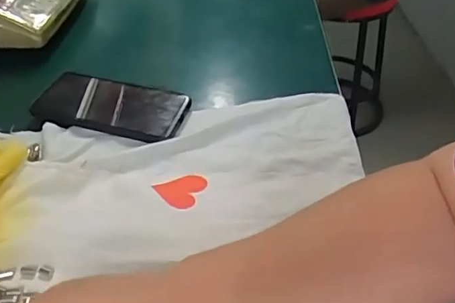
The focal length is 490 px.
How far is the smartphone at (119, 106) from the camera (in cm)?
52.9
